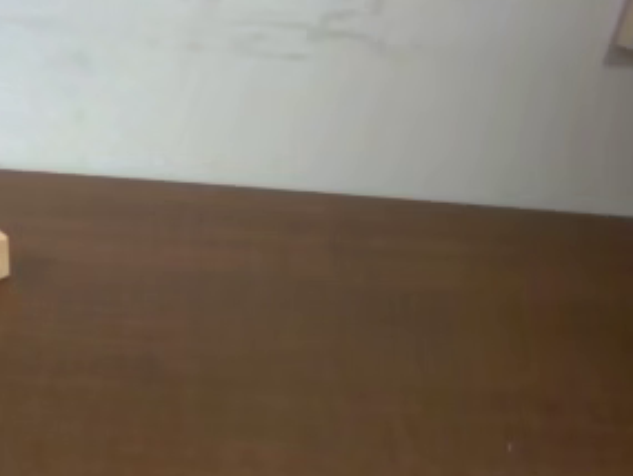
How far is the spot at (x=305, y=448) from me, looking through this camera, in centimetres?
Looks like 35.5cm.
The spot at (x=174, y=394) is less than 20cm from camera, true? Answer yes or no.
no
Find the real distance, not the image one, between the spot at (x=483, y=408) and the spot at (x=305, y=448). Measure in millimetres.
I'd say 108mm.
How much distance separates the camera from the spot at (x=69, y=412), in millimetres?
The depth is 342mm.
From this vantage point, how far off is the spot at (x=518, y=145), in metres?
0.642m.
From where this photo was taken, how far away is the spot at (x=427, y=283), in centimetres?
It's 52.7cm away.
